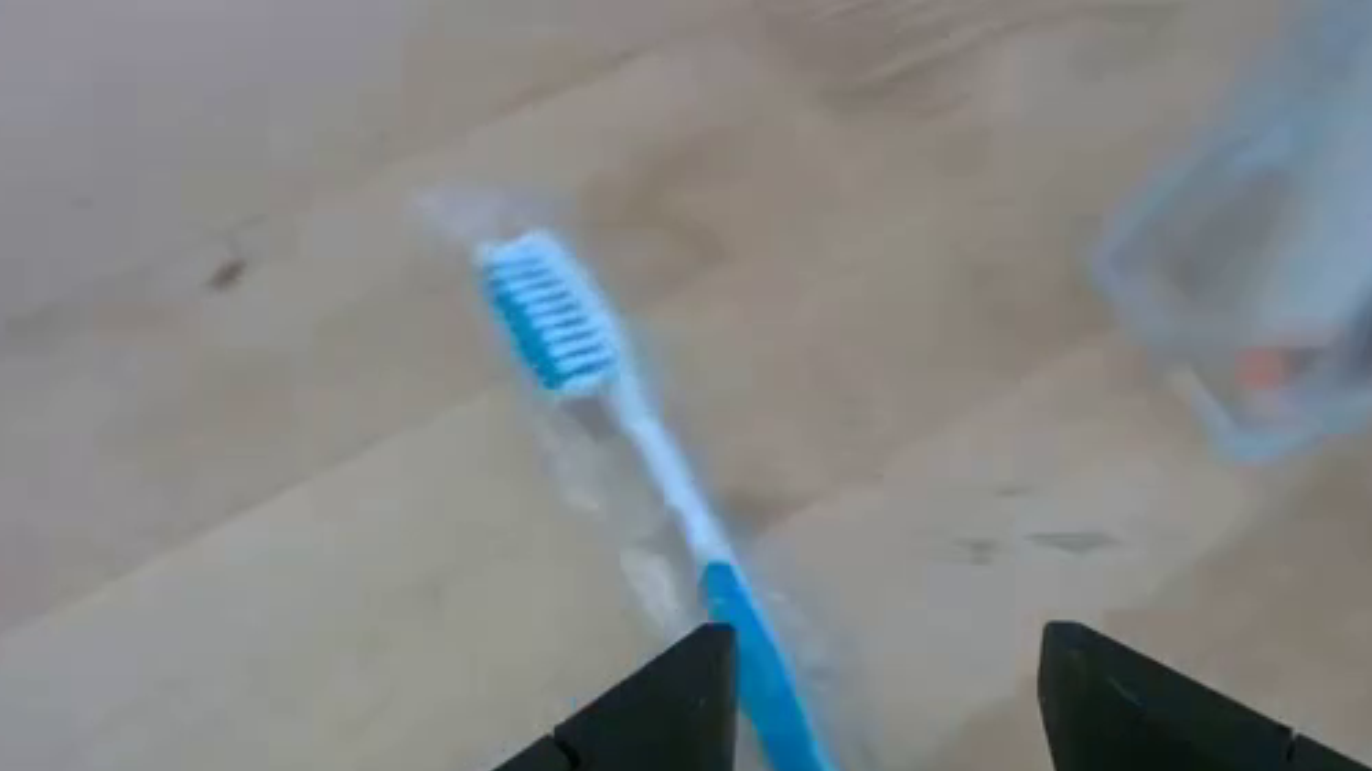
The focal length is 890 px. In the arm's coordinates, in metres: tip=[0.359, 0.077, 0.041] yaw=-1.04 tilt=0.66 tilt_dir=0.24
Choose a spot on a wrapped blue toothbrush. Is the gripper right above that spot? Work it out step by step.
Wrapped blue toothbrush: at (662, 517)
Where the gripper would land: (809, 678)
Gap right in the picture ≈ -0.025 m
Gap up in the picture ≈ 0.026 m
Picture right, in the arm's axes = (cos(yaw), sin(yaw)) = (cos(-1.04), sin(-1.04)) = (0.506, -0.862)
Picture up, in the arm's axes = (-sin(yaw), cos(yaw)) = (0.862, 0.506)
Move = gap right * picture right + gap up * picture up = -0.025 * (0.506, -0.862) + 0.026 * (0.862, 0.506) = (0.010, 0.035) m
New position = tip + move = (0.359, 0.077) + (0.010, 0.035) = (0.369, 0.112) m
Distance to move = sqrt(0.010^2 + 0.035^2) = 0.036 m
Lined up (within 0.02 m)? 0.036 >= 0.02, so no
